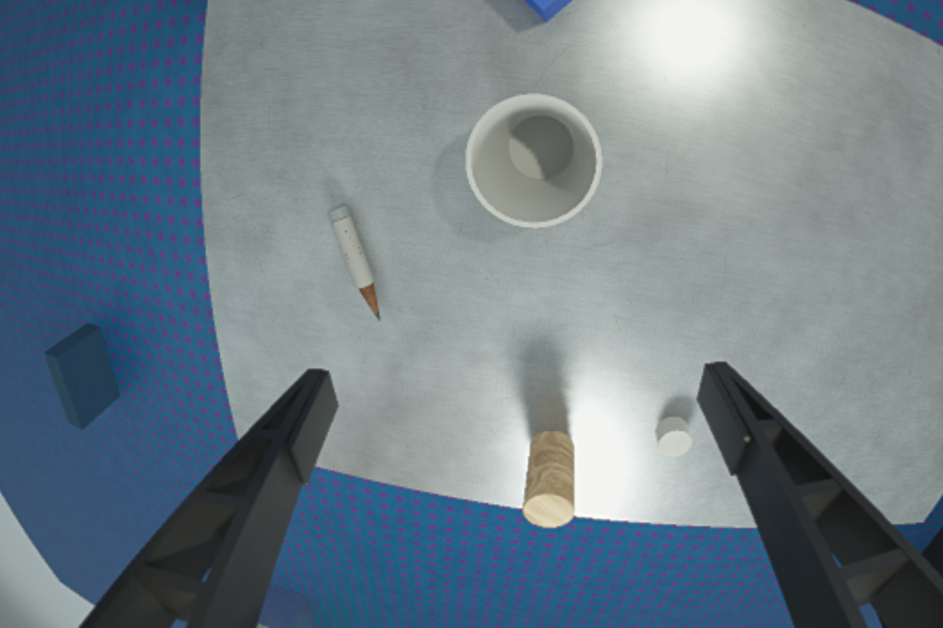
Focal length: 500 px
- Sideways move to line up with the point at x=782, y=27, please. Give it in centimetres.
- right by 19.5 centimetres
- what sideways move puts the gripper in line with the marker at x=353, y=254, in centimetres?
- left by 12.6 centimetres
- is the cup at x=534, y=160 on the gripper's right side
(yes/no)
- yes
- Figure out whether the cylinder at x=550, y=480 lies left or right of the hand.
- right
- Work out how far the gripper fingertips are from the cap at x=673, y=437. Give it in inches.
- 14.2 inches
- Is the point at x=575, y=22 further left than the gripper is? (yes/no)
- no
